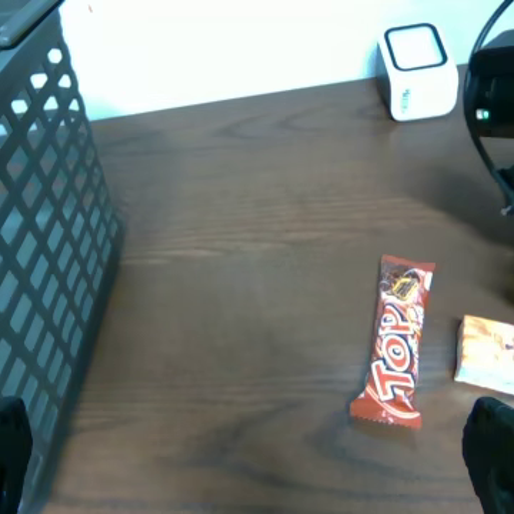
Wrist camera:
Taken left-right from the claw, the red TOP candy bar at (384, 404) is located 4.4 inches to the right.
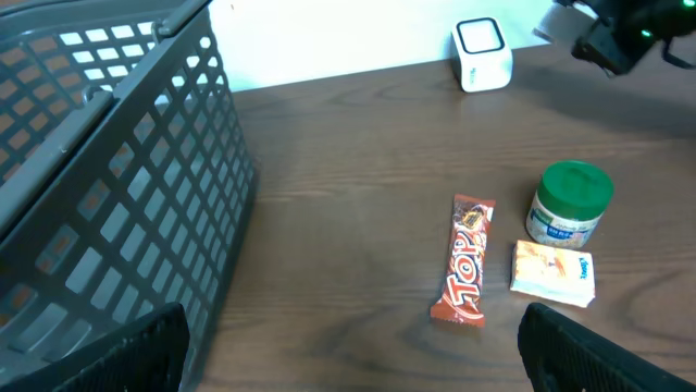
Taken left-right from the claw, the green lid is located 9.2 inches to the right.
